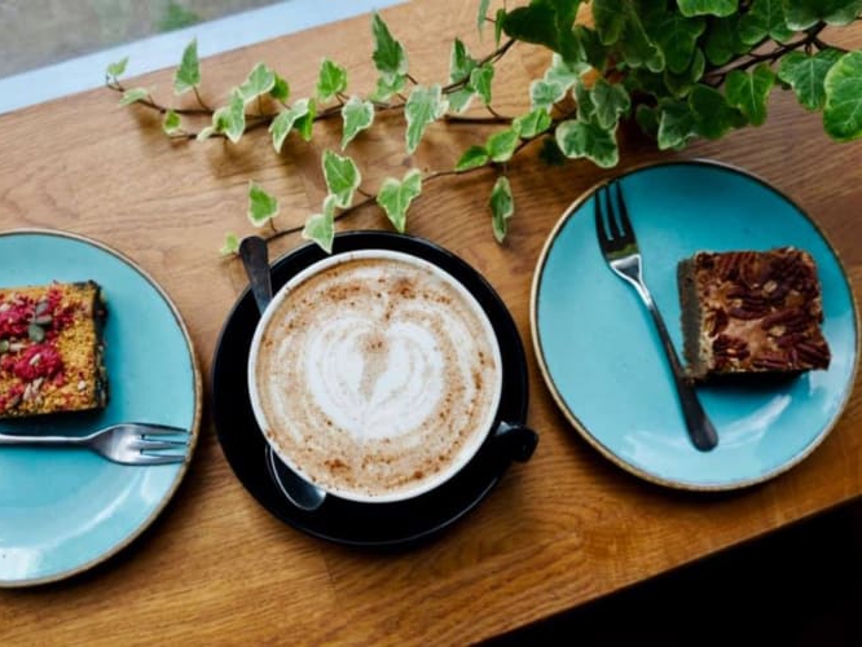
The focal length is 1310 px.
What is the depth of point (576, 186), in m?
0.687
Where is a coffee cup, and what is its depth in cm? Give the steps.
Pixel: (377, 377)
Endpoints: (263, 315), (530, 452)
Size in pixels = sqrt((530 - 263)^2 + (452 - 315)^2) = 300 px
Physical size ≈ 14.0 cm
Depth = focal length * physical size / size in pixels = 1310 * 14.0 / 300 = 61.1 cm
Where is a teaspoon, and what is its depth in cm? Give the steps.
Pixel: (262, 298)
Endpoints: (251, 236), (298, 507)
Size in pixels = sqrt((298 - 251)^2 + (507 - 236)^2) = 275 px
Physical size ≈ 13.4 cm
Depth = focal length * physical size / size in pixels = 1310 * 13.4 / 275 = 63.8 cm
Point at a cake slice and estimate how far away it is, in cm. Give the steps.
Pixel: (751, 313)
Endpoints: (681, 306), (821, 321)
Size in pixels = sqrt((821 - 681)^2 + (321 - 306)^2) = 141 px
Physical size ≈ 7.0 cm
Depth = focal length * physical size / size in pixels = 1310 * 7.0 / 141 = 65.0 cm
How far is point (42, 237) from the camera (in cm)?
64.9
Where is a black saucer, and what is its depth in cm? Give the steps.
Pixel: (348, 511)
Endpoints: (214, 395), (535, 436)
Size in pixels = sqrt((535 - 214)^2 + (436 - 395)^2) = 324 px
Physical size ≈ 15.8 cm
Depth = focal length * physical size / size in pixels = 1310 * 15.8 / 324 = 63.9 cm
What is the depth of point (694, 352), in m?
0.662
